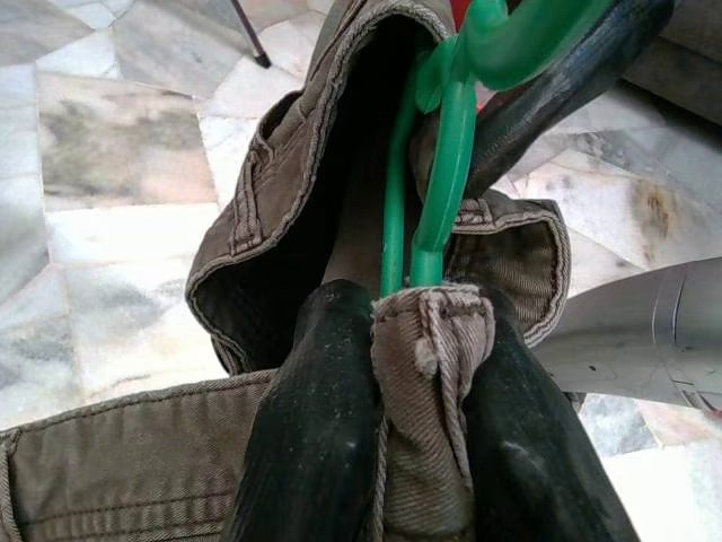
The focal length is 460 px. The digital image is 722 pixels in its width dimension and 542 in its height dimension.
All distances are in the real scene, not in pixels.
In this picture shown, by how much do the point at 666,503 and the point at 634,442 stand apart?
3.89 inches

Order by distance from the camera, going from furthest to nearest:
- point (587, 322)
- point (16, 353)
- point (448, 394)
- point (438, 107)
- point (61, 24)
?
point (61, 24) > point (16, 353) > point (587, 322) > point (438, 107) > point (448, 394)

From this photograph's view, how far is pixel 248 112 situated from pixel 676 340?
0.953 meters

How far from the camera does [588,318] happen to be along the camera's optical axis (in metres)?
0.324

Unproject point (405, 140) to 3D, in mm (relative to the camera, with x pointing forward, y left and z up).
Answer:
(95, -8, 27)

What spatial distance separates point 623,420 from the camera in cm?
79.5

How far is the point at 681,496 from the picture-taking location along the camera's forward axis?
2.488ft

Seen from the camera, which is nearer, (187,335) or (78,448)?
(78,448)

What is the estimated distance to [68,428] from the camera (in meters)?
0.110

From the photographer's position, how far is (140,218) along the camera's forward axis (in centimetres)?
86.2

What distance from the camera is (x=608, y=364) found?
31.6cm

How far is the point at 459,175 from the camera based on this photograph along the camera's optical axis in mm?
73

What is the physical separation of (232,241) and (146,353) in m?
0.731

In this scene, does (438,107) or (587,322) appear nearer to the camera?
(438,107)

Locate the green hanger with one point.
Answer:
(446, 169)

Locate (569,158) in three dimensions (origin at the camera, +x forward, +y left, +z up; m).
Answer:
(1.096, -0.491, 0.270)

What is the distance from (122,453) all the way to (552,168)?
1.124 meters

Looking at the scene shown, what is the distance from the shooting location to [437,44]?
8.2 centimetres
